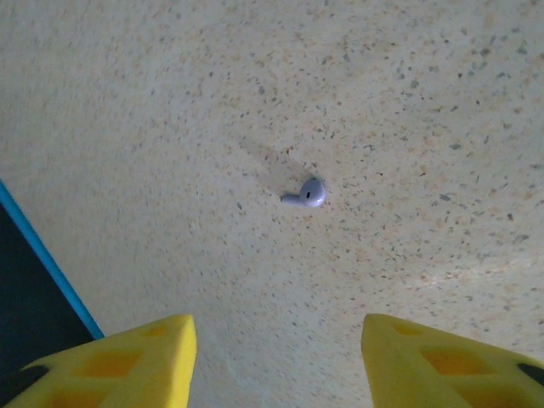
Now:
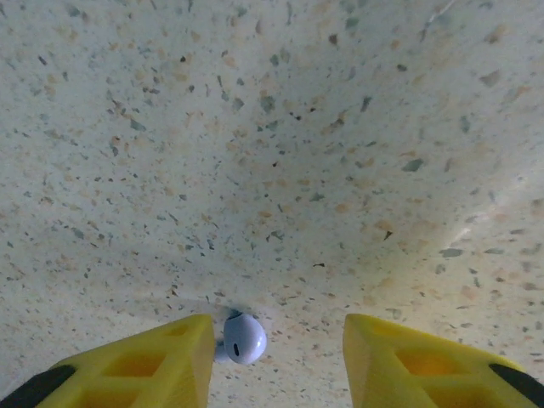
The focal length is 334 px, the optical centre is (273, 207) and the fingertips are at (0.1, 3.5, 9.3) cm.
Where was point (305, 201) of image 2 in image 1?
[397, 138]
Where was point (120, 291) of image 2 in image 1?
[255, 134]
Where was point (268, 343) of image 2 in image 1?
[317, 207]
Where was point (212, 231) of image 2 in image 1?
[339, 128]
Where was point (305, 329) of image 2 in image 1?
[345, 207]
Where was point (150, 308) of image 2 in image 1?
[264, 153]
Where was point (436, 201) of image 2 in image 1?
[454, 168]
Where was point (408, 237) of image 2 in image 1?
[430, 180]
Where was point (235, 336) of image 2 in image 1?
[311, 188]
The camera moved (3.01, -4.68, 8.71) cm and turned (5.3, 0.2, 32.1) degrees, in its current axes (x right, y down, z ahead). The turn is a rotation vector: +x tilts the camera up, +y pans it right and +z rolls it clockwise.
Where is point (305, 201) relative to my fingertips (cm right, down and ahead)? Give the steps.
Match in image 1: (397, 138)
Lens distortion: small
With the camera's turn undone = (397, 138) rotated by (-5.3, -0.2, -32.1) degrees = (347, 115)
Disparity in y = 115 − 201 = -86 px
Pixels from centre = 115 − 207 = -92 px
Depth = (focal length × move down − pixels from centre × move ahead) / disparity = (334 × (-4.68) − (-92) × 8.71) / (-86) = (-1563.12 − (-801.32)) / (-86) = -761.8 / (-86) = 8.9 cm
Right of the camera = (x − centre x) × depth / focal length = (305 − 273) × 8.9 / 334 = 0.9 cm
Down from the camera = (y − centre y) × depth / focal length = (201 − 207) × 8.9 / 334 = -0.2 cm
Offset = (right, down, depth) − fingertips = (0.9, -0.2, 8.9) − (0.1, 3.5, 9.3) = (0.8, -3.7, -0.4) cm
If I closed now, would that point be between the fingertips? no
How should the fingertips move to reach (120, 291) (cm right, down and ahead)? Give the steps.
Match in image 1: (255, 134)
Lens distortion: small
With the camera's turn undone = (255, 134) rotated by (-5.3, -0.2, -32.1) degrees = (227, 185)
Disparity in x = 227 − 120 = 107 px
Pixels from centre = 227 − 273 = -46 px
Depth = (focal length × move right − pixels from centre × move ahead) / disparity = (334 × 3.01 − (-46) × 8.71) / 107 = (1005.34 − (-400.66)) / 107 = 1406 / 107 = 13.1 cm
Right of the camera = (x − centre x) × depth / focal length = (120 − 273) × 13.1 / 334 = -6.0 cm
Down from the camera = (y − centre y) × depth / focal length = (291 − 207) × 13.1 / 334 = 3.3 cm
Offset = (right, down, depth) − fingertips = (-6.0, 3.3, 13.1) − (0.1, 3.5, 9.3) = (-6.1, -0.2, 3.8) cm
If I closed now, would that point be between the fingertips? no
